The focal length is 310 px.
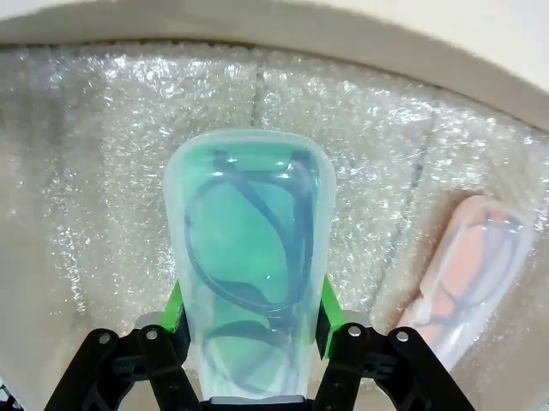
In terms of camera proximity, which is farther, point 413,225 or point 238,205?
point 413,225

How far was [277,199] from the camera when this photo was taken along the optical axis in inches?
4.10

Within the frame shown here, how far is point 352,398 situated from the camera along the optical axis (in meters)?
0.07

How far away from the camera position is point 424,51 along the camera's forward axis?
0.265 ft

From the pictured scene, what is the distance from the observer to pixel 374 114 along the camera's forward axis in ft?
0.48

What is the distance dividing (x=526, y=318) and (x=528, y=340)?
17 millimetres

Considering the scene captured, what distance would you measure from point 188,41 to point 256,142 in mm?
73

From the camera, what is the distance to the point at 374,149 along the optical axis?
155 mm

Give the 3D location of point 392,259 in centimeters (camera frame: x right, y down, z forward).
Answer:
(7.3, 3.0, 18.1)

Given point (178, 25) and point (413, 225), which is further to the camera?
point (413, 225)

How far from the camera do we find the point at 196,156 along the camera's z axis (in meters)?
0.10

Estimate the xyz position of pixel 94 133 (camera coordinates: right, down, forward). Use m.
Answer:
(-0.102, -0.045, 0.152)

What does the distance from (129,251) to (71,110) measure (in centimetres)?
9.4

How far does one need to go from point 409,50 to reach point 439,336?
0.590 ft

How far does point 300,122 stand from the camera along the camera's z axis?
0.493ft

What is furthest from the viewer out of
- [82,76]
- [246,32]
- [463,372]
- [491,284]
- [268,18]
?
[463,372]

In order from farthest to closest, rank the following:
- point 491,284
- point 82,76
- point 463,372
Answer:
point 463,372, point 491,284, point 82,76

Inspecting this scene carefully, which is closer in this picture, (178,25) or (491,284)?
(178,25)

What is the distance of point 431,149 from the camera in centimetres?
15.3

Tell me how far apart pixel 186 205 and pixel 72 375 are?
7.0 cm

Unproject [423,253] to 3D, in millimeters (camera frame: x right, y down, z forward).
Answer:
(93, 26, 178)

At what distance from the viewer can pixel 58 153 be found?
5.98 inches

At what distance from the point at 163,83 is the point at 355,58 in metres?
0.09
